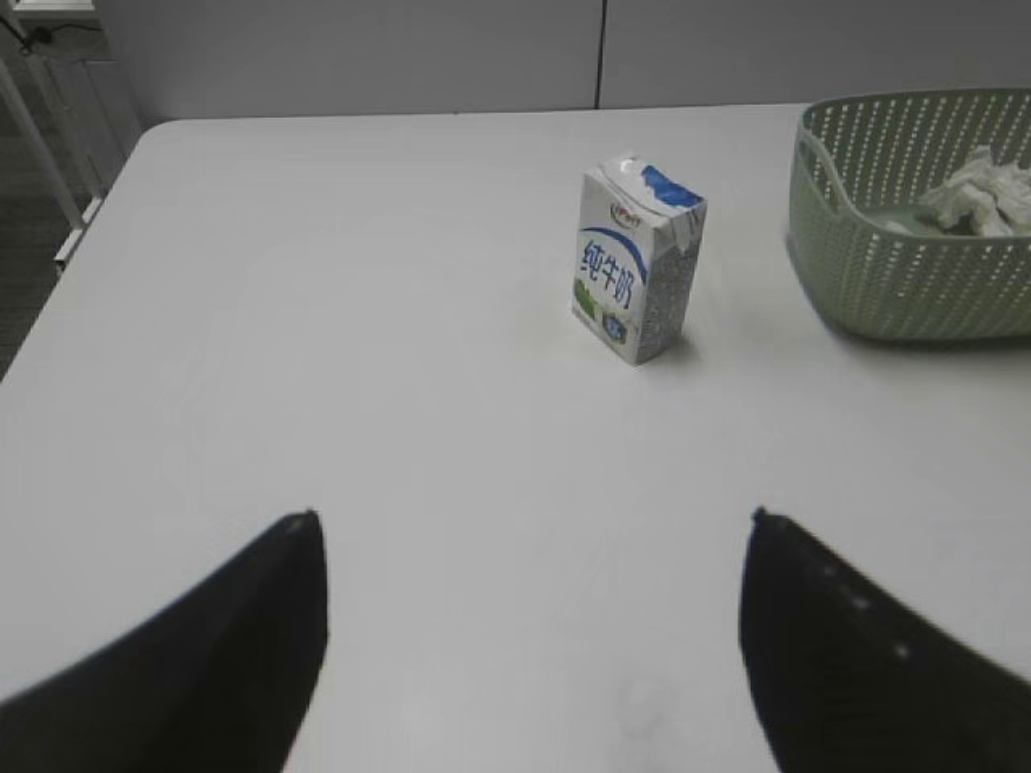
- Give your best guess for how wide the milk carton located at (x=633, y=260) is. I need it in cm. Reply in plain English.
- The milk carton located at (x=633, y=260) has a width of 7.4 cm.
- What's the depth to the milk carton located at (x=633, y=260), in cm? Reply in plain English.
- Seen from the camera, the milk carton located at (x=633, y=260) lies at a depth of 44.5 cm.
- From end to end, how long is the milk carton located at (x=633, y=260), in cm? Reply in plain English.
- The true length of the milk carton located at (x=633, y=260), not its pixel size, is 11.7 cm.
